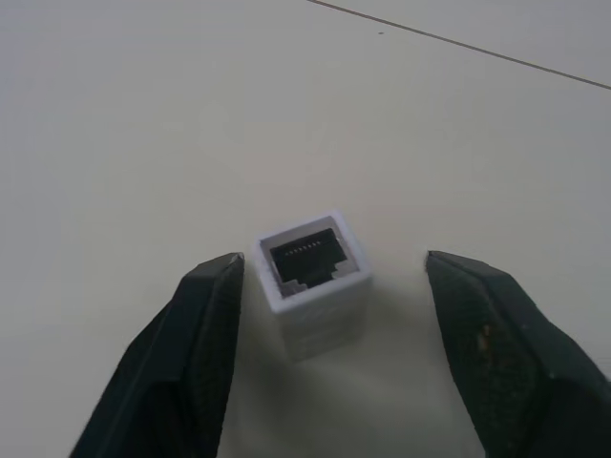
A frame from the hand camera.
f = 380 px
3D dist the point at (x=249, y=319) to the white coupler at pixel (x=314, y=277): 2.7 cm
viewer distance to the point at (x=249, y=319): 9.9 cm
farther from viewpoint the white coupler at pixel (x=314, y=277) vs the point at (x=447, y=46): the point at (x=447, y=46)
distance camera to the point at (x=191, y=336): 6.3 cm
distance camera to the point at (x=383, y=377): 9.2 cm
